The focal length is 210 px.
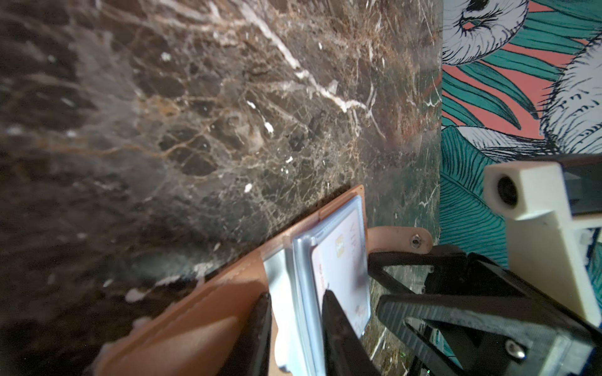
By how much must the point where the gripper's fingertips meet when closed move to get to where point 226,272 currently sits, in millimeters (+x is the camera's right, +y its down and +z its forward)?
(-27, -16, -9)

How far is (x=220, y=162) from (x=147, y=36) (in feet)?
0.138

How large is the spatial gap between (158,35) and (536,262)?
0.231m

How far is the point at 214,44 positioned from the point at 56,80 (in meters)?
0.048

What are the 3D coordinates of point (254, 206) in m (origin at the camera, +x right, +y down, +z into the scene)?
(-0.018, 0.011, 0.096)

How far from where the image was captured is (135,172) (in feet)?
0.208

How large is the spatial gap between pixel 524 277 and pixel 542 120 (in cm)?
47.8

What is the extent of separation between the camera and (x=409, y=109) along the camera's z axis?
280 mm

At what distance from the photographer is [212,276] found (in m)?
0.082

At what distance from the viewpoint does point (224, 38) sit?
0.083 m

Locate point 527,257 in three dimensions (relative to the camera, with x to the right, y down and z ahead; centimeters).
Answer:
(15.7, 4.8, 14.2)

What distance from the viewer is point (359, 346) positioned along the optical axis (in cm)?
6.4

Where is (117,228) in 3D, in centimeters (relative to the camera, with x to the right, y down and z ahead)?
(-5.1, 1.3, 6.0)

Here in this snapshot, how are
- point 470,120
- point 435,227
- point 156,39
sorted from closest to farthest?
point 156,39 < point 435,227 < point 470,120

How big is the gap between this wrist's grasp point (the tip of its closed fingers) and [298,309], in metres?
0.022

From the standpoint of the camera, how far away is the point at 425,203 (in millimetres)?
371

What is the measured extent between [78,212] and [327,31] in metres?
0.148

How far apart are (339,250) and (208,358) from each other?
82mm

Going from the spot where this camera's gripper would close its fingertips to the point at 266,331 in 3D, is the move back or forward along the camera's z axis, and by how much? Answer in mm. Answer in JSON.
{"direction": "back", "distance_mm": 17}

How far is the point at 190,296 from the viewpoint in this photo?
0.248 ft

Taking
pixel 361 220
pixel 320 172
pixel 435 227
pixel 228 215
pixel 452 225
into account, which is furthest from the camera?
pixel 452 225

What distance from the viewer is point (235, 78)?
0.287 ft

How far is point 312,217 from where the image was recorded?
0.412 ft

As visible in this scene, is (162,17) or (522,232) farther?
(522,232)

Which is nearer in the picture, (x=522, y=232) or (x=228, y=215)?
(x=228, y=215)

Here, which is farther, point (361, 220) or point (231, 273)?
point (361, 220)

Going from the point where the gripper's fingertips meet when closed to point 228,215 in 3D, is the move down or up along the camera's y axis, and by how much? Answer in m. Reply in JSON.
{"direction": "up", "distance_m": 0.038}
